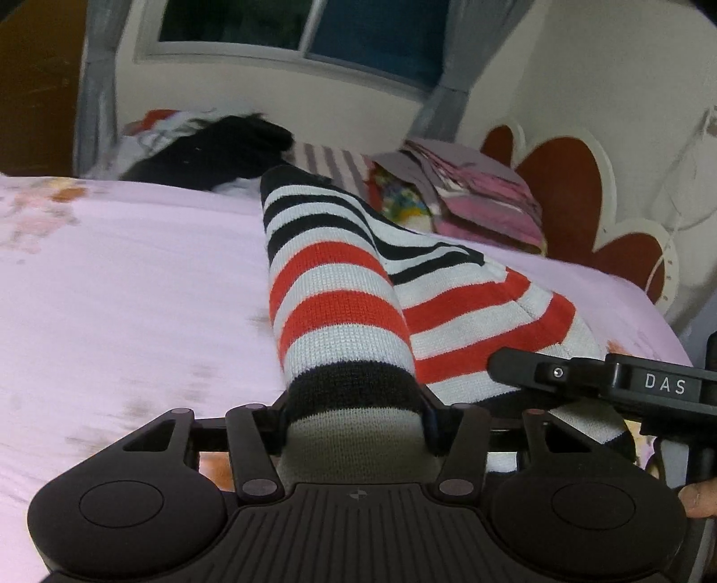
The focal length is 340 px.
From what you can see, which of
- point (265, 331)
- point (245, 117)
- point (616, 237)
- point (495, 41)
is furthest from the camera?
point (495, 41)

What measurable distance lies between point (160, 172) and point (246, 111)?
1.818ft

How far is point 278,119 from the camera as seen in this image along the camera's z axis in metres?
1.46

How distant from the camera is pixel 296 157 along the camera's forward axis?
1.36 meters

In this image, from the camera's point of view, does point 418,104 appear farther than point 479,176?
Yes

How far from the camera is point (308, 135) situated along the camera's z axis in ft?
5.11

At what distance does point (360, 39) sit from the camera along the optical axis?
128.7cm

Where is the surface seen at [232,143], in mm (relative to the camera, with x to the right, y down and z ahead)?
(-423, -566, 961)

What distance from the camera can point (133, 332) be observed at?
0.27m

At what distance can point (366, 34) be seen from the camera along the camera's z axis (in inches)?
50.02

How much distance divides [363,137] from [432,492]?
1.85 metres

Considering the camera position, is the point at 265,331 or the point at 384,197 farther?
the point at 384,197

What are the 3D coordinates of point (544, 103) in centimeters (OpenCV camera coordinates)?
(97.2, -110.1, 131.6)

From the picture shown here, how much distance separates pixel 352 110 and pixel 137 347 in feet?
5.47

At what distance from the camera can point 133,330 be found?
0.879 ft

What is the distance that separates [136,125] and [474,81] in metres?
1.74

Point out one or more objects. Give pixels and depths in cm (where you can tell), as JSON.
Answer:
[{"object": "window", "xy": [296, 30]}, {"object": "striped knit garment", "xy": [344, 313]}, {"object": "black garment", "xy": [215, 153], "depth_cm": 91.6}, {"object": "pink floral bedsheet", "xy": [135, 292], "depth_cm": 29.7}]

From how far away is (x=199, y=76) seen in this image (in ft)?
3.93
